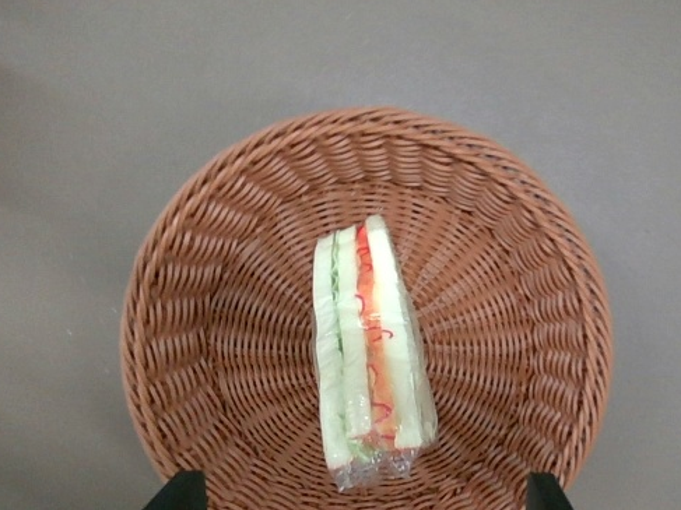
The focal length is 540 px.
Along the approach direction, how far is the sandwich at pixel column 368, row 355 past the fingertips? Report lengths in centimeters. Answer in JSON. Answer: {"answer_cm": 11.3}
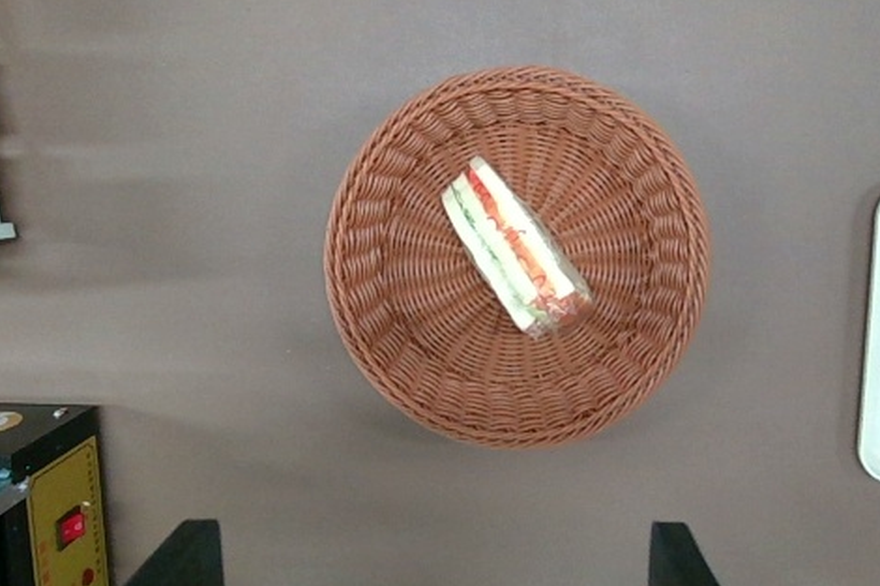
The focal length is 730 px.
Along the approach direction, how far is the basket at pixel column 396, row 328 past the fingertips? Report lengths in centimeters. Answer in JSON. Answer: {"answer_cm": 44.0}
